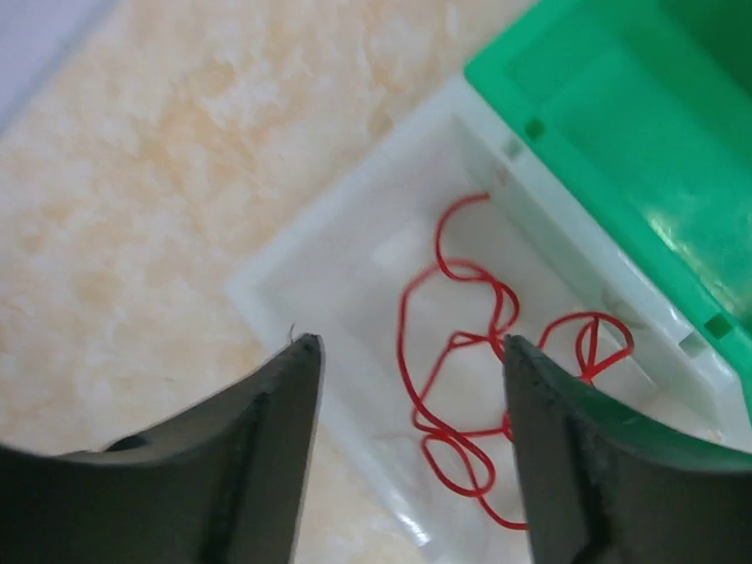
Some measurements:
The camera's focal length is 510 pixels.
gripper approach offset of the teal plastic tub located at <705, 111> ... 13.4 centimetres.
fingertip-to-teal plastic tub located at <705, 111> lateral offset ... 13.9 centimetres to the right.
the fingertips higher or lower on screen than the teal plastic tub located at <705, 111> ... Lower.
